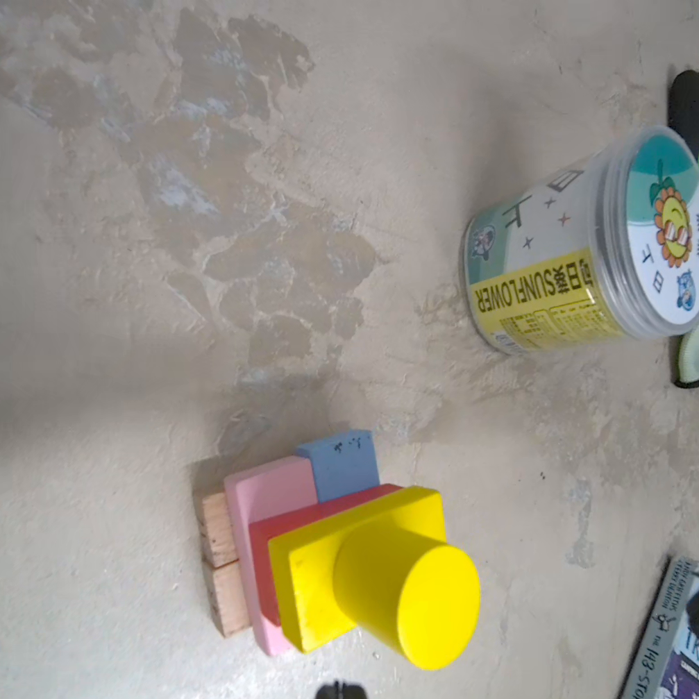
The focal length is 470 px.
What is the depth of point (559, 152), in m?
0.304
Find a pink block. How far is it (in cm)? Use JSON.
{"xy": [268, 490], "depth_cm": 16.3}
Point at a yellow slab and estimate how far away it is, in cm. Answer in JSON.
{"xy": [305, 550], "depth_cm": 13.6}
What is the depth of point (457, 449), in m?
0.251
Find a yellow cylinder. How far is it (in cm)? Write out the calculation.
Location: (407, 582)
Endpoints: (376, 635), (442, 540)
Size in the image = √((442 - 376)² + (635 - 540)²) = 116 px
Actual size ≈ 2.9 cm
Distance = focal length × actual size / size in the image = 470 × 2.9 / 116 = 11.8 cm
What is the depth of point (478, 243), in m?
0.247
